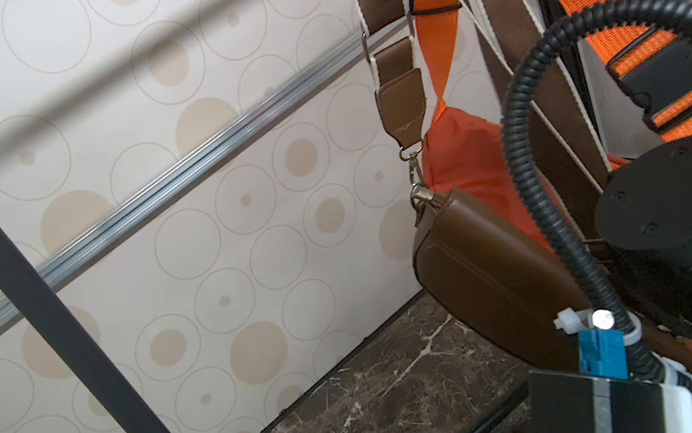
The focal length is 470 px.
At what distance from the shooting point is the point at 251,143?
0.70 metres

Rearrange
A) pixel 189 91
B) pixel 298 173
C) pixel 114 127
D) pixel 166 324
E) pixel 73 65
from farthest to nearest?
pixel 298 173 > pixel 166 324 > pixel 189 91 > pixel 114 127 > pixel 73 65

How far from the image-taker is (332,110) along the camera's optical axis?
2.533 ft

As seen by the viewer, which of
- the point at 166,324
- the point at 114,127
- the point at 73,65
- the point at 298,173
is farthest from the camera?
the point at 298,173

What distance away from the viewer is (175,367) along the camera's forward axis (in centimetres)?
70.8

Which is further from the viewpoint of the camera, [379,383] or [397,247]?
[397,247]

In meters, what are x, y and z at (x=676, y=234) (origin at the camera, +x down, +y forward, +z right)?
(0.006, 0.205, 0.120)

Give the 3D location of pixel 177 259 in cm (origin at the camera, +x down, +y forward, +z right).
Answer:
(6.2, 67.7, -25.8)

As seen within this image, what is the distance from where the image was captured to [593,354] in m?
0.19

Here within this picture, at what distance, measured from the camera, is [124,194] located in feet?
2.02

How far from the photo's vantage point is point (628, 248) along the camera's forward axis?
0.704ft

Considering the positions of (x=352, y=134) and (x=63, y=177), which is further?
(x=352, y=134)

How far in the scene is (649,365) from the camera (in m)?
0.19

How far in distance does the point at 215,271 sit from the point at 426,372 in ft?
1.15

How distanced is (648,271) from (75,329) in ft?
0.98

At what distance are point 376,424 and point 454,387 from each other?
121mm

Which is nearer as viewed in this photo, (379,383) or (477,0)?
(477,0)

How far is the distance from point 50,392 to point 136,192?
11.83 inches

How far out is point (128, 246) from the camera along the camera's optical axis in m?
0.63

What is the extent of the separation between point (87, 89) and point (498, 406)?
0.64 metres

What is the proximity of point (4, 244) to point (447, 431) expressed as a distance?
1.918 ft

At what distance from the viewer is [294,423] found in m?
0.77

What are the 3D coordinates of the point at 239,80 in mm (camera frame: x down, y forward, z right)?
(-189, 675, -160)
